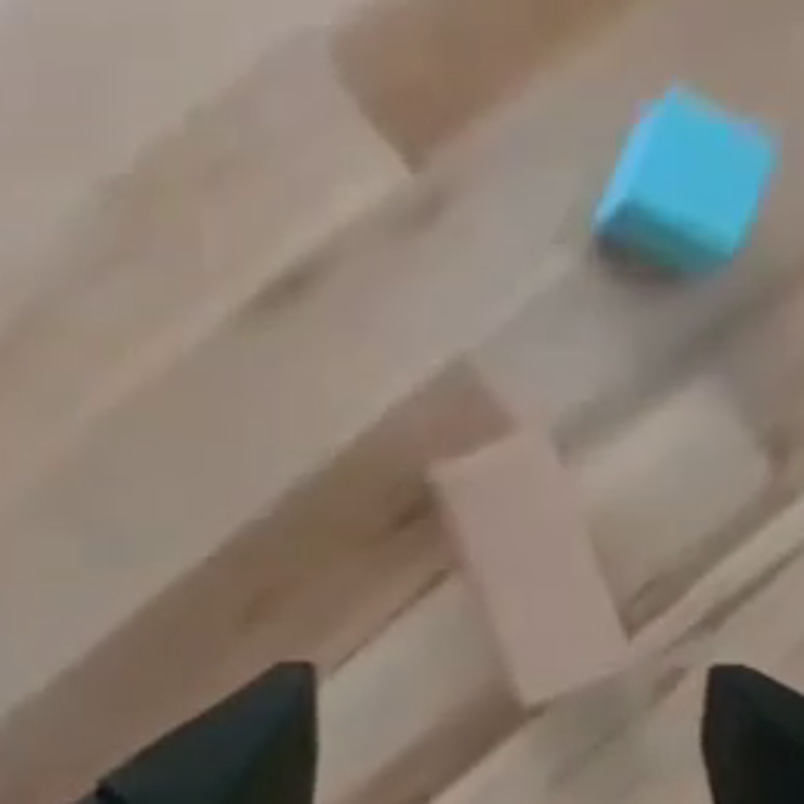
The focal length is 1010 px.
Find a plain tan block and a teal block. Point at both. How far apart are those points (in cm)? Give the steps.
Plain tan block: at (502, 487), depth ~ 23.8 cm
Teal block: at (700, 159), depth ~ 23.7 cm
Difference in the image plane ~ 9.1 cm
Depth difference = 23.8 - 23.7 = 0.1 cm
Total distance = sqrt(difference in the image plane**2 + depth difference**2) = sqrt(9.1**2 + 0.1**2) = 9.1 cm
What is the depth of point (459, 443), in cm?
26.4
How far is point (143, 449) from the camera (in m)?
0.253
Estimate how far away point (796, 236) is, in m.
0.271
